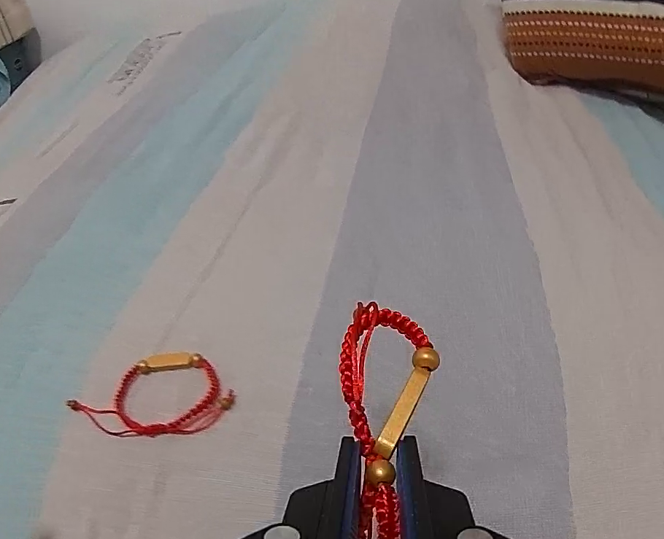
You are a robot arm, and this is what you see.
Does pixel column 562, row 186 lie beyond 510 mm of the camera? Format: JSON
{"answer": false}
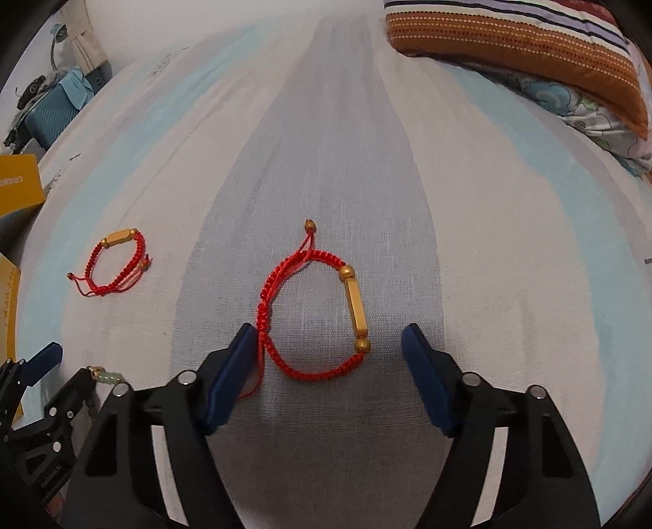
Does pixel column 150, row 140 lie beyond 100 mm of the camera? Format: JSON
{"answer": true}
